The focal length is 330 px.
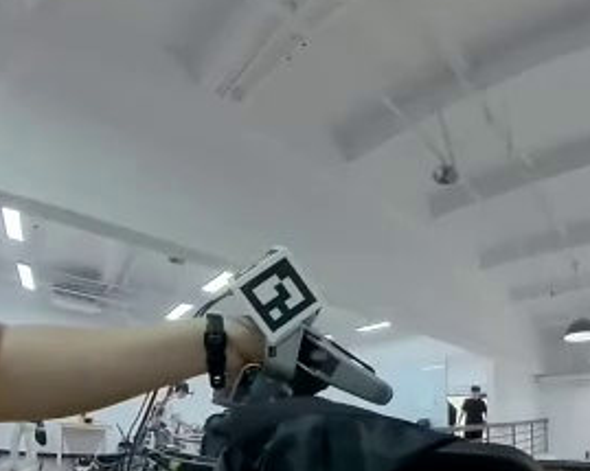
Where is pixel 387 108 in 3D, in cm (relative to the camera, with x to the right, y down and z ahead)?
(72.5, -112.2, 287.1)

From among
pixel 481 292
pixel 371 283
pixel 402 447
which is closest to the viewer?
pixel 402 447

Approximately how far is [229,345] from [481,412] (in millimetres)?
5794

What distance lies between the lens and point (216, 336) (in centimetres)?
34.5

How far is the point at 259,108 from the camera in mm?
3002

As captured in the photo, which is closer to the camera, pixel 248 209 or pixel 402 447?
pixel 402 447

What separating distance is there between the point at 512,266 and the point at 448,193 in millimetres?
1918

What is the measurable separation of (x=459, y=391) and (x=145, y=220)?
5.44 m

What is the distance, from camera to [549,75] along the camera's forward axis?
7.086 feet

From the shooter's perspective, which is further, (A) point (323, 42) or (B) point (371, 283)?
(B) point (371, 283)

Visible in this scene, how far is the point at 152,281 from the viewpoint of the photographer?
657.3 centimetres

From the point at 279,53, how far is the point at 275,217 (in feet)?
3.96

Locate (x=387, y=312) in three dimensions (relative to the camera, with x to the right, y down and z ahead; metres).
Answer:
(0.931, 0.778, 3.316)

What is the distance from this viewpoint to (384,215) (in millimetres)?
3681

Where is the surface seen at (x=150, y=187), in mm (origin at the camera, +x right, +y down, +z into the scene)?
(-948, -337, 2338)

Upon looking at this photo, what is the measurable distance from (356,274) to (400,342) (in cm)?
355.6

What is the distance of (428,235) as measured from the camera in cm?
408.8

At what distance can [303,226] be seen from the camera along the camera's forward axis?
3.01 metres

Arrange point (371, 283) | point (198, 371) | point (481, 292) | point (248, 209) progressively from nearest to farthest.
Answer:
point (198, 371) → point (248, 209) → point (371, 283) → point (481, 292)

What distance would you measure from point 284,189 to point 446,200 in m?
2.01

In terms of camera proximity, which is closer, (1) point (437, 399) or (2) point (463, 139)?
(2) point (463, 139)

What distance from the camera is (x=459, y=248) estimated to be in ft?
14.58

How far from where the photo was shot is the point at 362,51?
2429 mm
